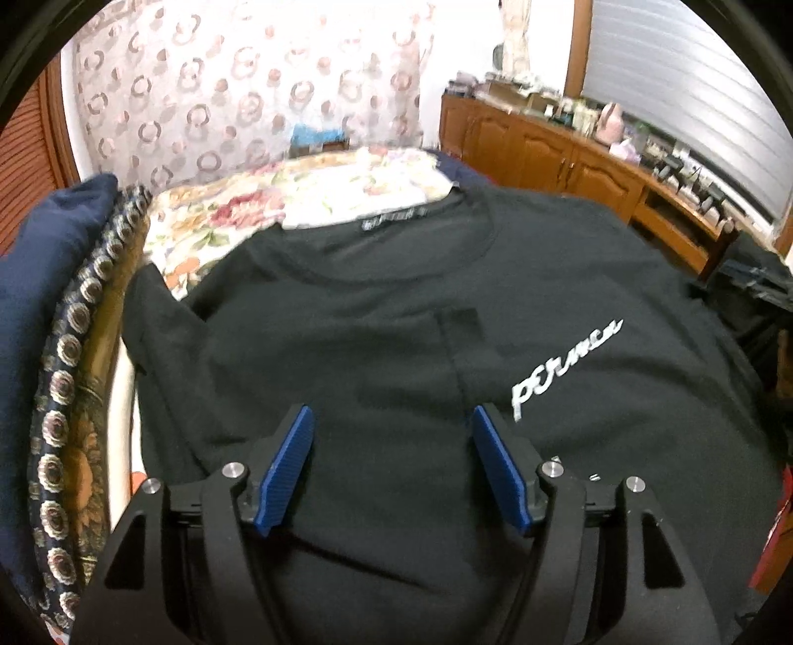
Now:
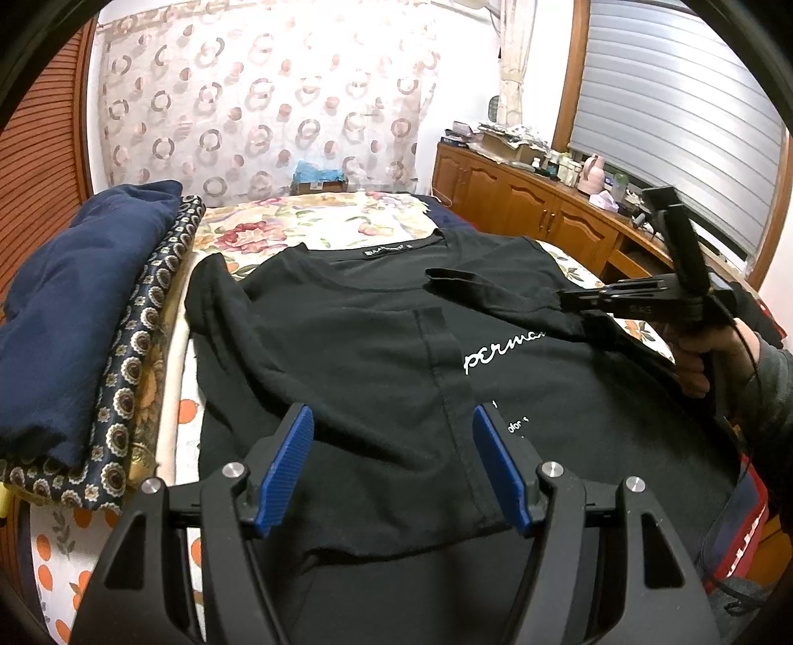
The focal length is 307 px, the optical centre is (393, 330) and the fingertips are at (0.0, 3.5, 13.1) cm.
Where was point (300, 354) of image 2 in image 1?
[276, 390]
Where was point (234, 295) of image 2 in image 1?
[166, 326]
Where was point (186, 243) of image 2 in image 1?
[116, 253]
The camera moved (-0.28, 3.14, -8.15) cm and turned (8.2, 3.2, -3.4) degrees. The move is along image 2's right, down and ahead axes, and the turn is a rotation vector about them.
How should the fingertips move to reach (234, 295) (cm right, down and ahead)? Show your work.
In image 1: (166, 326)
Lens distortion: too large to triangulate
Depth by eye ≈ 19.8 cm
Right of the camera ≈ -11.4 cm
Down from the camera ≈ -2.5 cm
Offset = (right, down, depth) − fingertips = (-11.4, -2.5, 19.8) − (0.0, 3.5, 13.1) = (-11.4, -6.0, 6.7) cm
Between the fingers? no
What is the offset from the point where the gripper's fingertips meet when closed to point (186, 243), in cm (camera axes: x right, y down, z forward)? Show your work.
In image 1: (116, 253)
Lens distortion: too large to triangulate
Depth by eye ≈ 20.8 cm
Right of the camera ≈ -17.5 cm
Down from the camera ≈ -7.4 cm
Offset = (right, down, depth) − fingertips = (-17.5, -7.4, 20.8) − (0.0, 3.5, 13.1) = (-17.5, -10.9, 7.7) cm
Between the fingers? no
